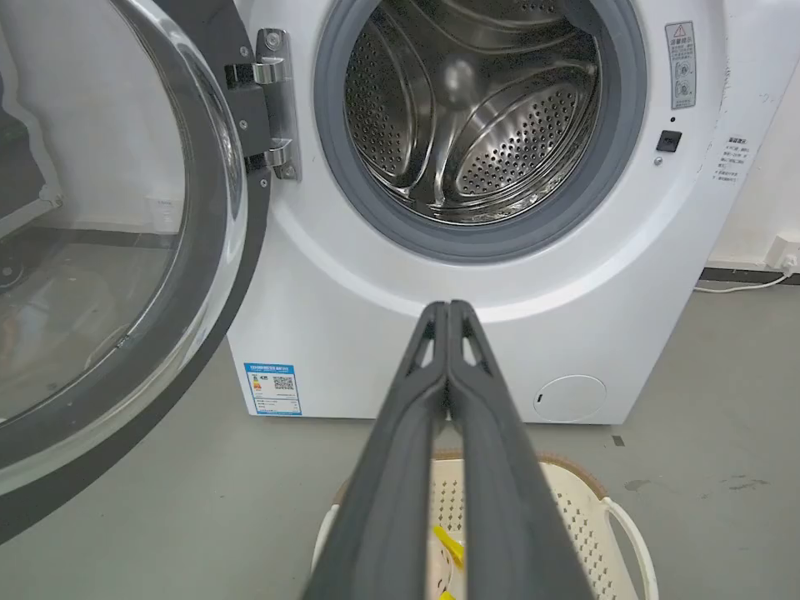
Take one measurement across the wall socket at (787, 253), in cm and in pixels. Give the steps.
Real span ≈ 10.9 cm
Endpoints: (780, 270), (798, 233)
Apparent span = √((798 − 780)² + (270 − 233)²) = 41 px
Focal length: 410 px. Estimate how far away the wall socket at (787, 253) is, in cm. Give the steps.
Distance from the camera = focal length × real span ÷ apparent span = 410 × 10.9 ÷ 41 = 109.0 cm
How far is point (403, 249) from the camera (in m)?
0.493
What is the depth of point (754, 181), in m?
1.008
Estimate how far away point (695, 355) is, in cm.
89.1
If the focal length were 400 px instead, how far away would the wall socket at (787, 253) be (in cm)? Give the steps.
Distance from the camera = focal length × real span ÷ apparent span = 400 × 10.9 ÷ 41 = 106.3 cm
